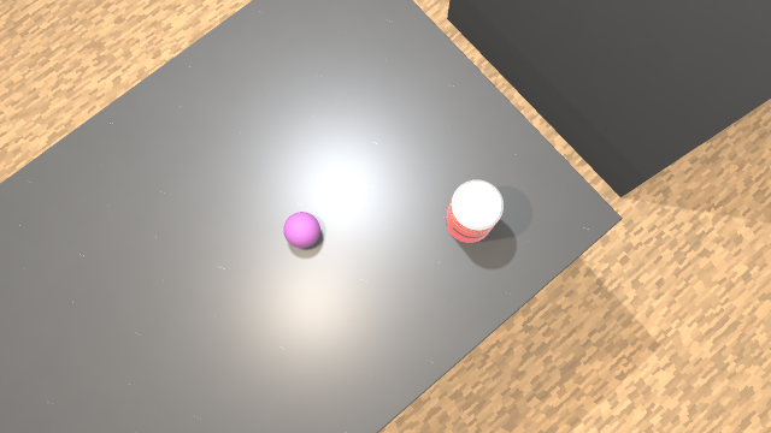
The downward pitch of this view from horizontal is 77 degrees.
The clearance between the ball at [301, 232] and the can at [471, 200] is 20 centimetres.
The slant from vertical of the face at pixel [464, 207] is 90 degrees.
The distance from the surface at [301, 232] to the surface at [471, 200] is 26 centimetres.
